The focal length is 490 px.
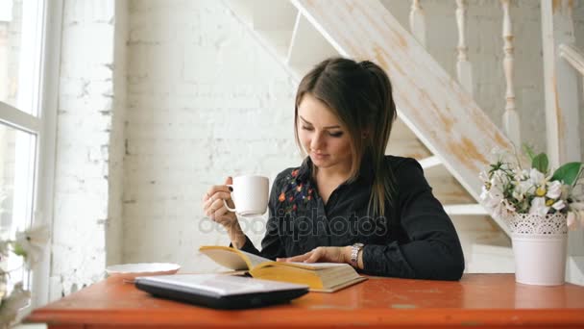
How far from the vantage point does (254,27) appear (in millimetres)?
2252

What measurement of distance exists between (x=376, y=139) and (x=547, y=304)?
2.54ft

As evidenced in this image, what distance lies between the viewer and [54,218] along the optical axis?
196 cm

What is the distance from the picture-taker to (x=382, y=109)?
1440 mm

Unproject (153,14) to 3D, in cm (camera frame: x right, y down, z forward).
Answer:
(-67, -72, 235)

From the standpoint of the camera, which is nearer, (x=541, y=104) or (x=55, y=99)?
(x=55, y=99)

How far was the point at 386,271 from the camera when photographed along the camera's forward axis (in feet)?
3.69

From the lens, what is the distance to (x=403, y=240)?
4.58 feet

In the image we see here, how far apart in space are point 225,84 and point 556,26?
140 centimetres

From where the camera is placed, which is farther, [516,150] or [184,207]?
[184,207]

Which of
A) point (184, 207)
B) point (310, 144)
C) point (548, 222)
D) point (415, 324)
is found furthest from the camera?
point (184, 207)

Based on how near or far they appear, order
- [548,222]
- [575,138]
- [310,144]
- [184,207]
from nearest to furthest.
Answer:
1. [548,222]
2. [310,144]
3. [575,138]
4. [184,207]

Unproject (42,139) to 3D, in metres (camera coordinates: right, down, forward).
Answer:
(-0.98, -0.10, 1.93)

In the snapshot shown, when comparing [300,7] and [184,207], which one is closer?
[300,7]

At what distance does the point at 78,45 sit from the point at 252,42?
0.78 metres

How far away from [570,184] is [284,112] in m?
1.49

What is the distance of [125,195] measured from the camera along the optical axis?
226cm

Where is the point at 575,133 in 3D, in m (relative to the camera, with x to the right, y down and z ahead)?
(1.02, -0.11, 1.76)

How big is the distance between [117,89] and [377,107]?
49.1 inches

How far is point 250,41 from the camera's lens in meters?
2.36

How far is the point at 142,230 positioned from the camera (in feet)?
7.41

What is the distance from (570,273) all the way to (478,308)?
1296 mm

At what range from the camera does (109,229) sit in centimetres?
205
